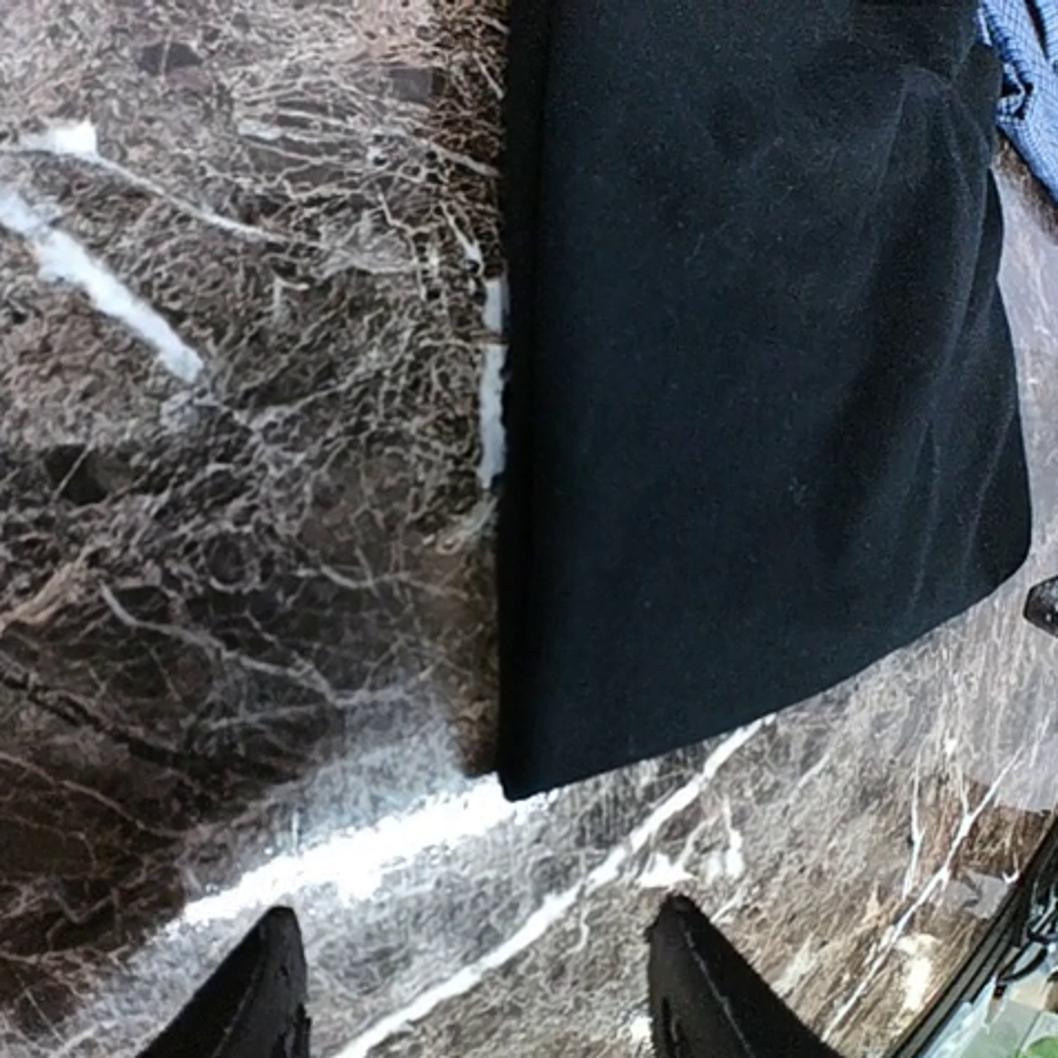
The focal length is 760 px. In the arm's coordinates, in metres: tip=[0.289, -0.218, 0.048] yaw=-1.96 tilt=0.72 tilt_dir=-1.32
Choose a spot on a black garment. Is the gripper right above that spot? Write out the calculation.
Black garment: pixel (770, 477)
Going straight down, the gripper lands at: (359, 851)
Gap right in the image ≈ 0.095 m
Gap up in the image ≈ 0.064 m
Image right, in the arm's axes = (cos(yaw), sin(yaw)) = (cos(-1.96), sin(-1.96)) = (-0.379, -0.925)
Image up, in the arm's axes = (-sin(yaw), cos(yaw)) = (0.925, -0.379)
Move = gap right · image right + gap up · image up = 0.095 · (-0.379, -0.925) + 0.064 · (0.925, -0.379) = (0.023, -0.112) m
Goal = tip + move = (0.289, -0.218) + (0.023, -0.112) = (0.312, -0.330) m
Distance to move = √(0.023² + (-0.112)²) = 0.114 m
Lined up (within 0.02 m)? 0.114 ≥ 0.02, so no
